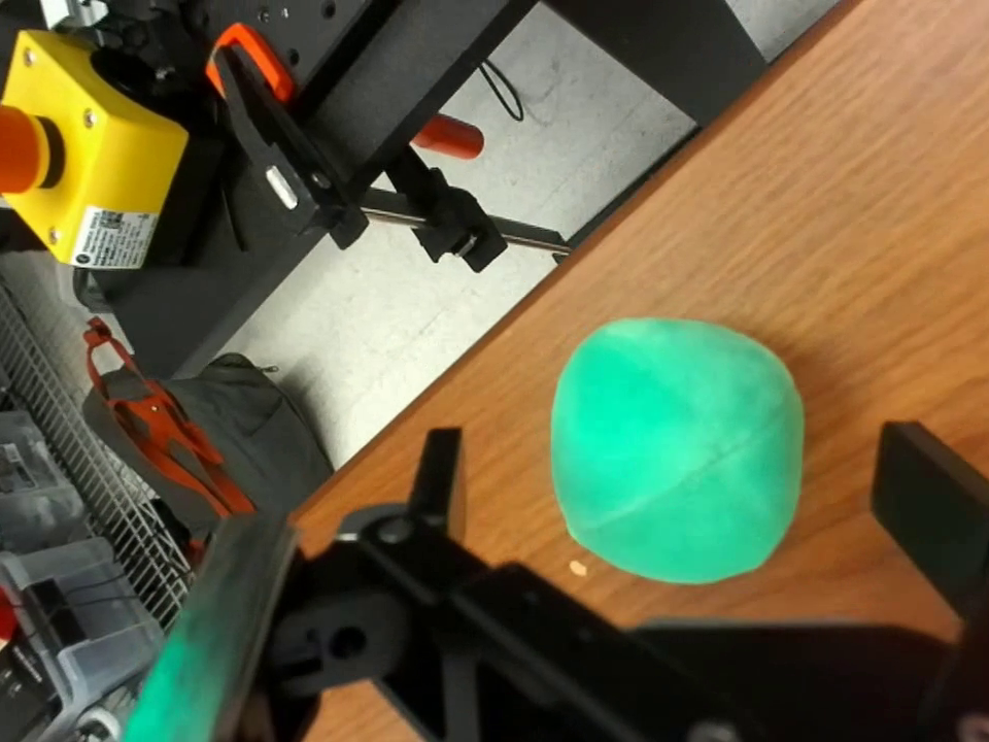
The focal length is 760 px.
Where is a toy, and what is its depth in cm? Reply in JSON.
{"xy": [677, 454], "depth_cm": 16.8}
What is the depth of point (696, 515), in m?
0.17
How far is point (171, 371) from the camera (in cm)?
37.9
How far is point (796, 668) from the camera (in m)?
0.09
